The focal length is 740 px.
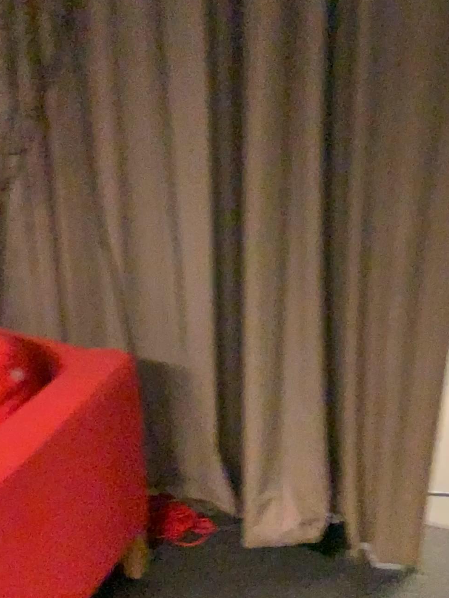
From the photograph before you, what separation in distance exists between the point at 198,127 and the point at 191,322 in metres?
0.48

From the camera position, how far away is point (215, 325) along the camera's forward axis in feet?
6.21

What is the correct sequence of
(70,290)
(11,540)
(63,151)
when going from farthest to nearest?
(70,290)
(63,151)
(11,540)

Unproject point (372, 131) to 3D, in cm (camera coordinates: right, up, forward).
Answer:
(30, 34, 151)

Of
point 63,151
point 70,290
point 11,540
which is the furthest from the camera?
point 70,290

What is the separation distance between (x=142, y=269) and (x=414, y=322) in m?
0.67

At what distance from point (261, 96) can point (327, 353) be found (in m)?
0.68

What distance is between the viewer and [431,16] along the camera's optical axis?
4.55ft

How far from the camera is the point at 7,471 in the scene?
1.34 meters

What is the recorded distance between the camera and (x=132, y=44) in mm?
1619

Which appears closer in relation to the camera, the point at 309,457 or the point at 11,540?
the point at 11,540

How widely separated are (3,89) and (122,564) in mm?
1224

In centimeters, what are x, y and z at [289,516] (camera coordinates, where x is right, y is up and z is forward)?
(17, -57, 197)

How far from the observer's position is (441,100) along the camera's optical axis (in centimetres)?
144

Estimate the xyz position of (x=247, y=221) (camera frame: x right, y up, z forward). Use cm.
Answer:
(5, 17, 163)

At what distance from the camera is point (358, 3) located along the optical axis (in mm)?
1416

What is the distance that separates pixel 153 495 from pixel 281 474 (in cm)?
41

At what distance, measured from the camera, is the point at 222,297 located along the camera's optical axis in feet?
6.11

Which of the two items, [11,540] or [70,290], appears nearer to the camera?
[11,540]

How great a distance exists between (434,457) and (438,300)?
35.1 inches

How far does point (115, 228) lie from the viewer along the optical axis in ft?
6.00

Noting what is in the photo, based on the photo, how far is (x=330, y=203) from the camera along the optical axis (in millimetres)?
1664
